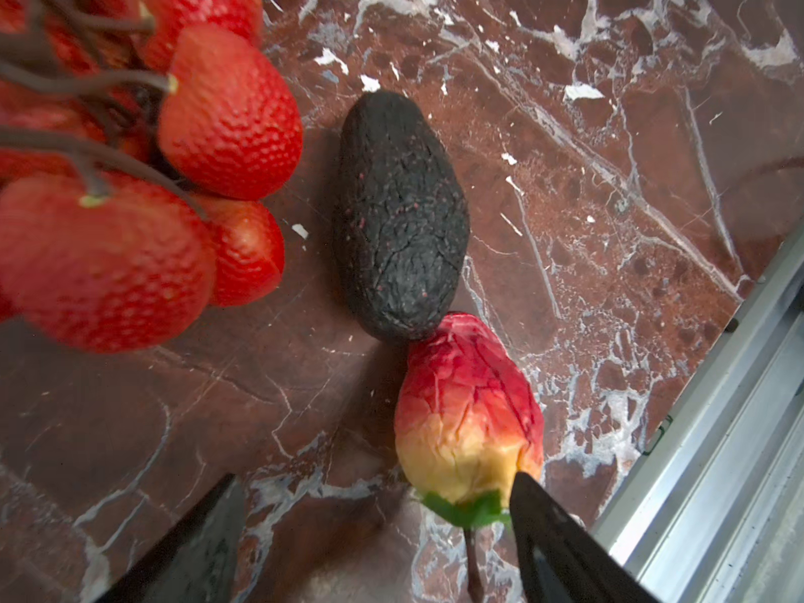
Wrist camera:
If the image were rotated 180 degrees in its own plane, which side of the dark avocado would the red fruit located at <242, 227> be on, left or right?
right

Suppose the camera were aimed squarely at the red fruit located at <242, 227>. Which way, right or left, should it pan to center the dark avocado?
right

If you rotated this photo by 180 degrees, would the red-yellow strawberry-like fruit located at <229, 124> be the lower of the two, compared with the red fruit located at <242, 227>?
yes

